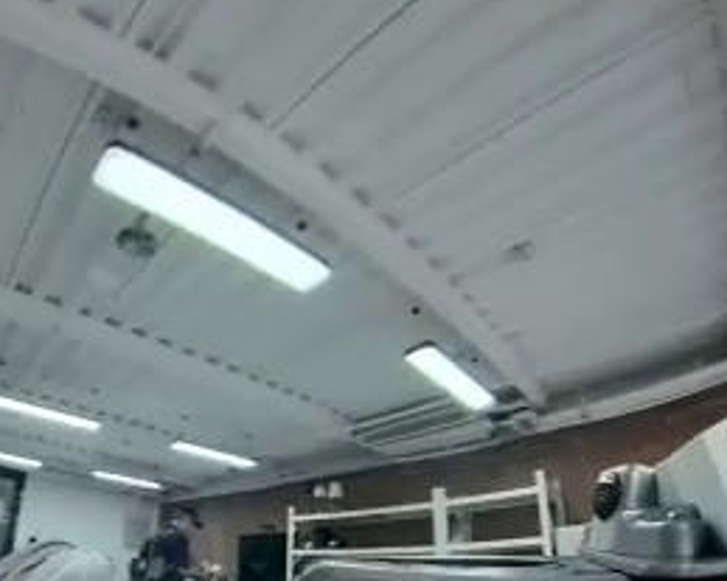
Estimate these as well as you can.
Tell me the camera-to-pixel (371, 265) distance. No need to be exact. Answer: about 2.8 m
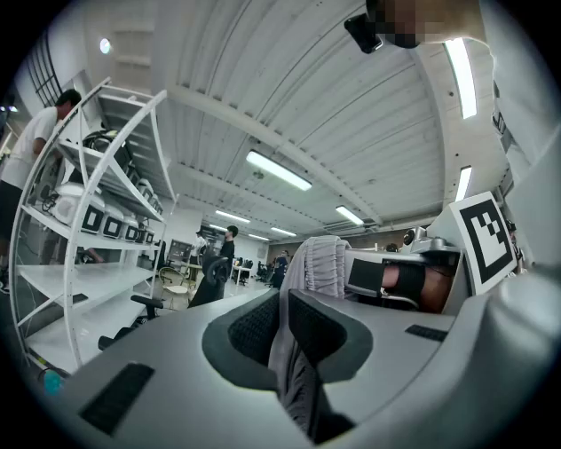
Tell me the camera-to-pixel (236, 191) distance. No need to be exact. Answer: about 3.4 m
